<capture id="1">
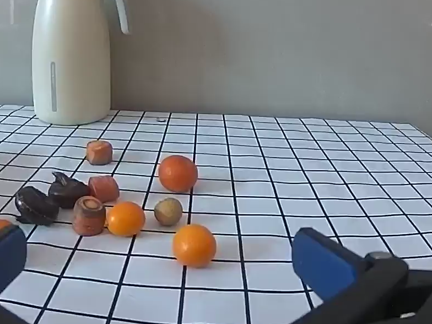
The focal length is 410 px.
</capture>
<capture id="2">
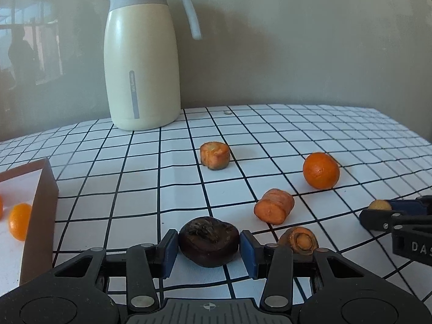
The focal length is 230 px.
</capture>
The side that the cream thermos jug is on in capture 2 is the left.
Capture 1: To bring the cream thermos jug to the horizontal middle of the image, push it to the right.
